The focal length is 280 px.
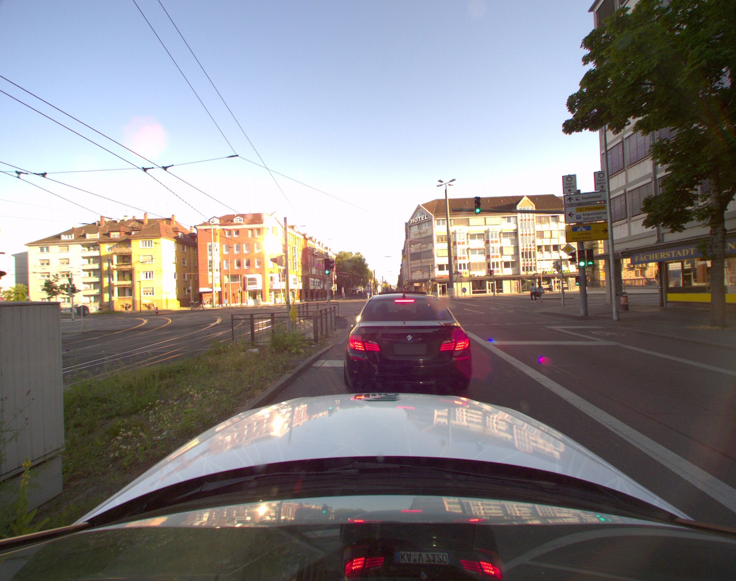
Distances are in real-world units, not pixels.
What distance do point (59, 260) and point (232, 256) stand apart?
38171 millimetres

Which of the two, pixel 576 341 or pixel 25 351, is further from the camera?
pixel 576 341

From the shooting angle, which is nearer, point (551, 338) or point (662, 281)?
point (551, 338)

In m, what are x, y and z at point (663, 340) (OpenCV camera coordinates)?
(7.76, 1.37, 7.36)

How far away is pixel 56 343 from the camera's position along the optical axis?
1.96 meters

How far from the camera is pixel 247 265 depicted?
64.7m

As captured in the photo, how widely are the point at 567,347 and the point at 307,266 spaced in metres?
73.2

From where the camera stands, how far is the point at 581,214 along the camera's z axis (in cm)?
1329

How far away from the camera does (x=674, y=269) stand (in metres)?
13.7

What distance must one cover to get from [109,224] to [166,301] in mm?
27511

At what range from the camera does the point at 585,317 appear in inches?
502

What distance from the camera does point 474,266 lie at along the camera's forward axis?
56241 mm

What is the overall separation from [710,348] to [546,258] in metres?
56.9

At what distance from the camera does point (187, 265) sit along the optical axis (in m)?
64.4

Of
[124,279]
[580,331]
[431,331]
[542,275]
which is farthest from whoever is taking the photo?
[124,279]

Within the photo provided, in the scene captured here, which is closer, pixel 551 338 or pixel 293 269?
pixel 551 338

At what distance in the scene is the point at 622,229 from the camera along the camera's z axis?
55.0ft

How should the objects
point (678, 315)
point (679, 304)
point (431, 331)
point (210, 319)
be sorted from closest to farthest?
point (431, 331)
point (678, 315)
point (679, 304)
point (210, 319)

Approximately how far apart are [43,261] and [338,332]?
86163mm

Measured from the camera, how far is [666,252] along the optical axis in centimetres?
1250

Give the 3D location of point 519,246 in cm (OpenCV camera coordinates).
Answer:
(2973, -851, 5608)

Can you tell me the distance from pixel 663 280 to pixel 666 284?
265 millimetres

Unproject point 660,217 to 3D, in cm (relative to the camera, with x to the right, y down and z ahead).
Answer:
(1086, -267, 1041)
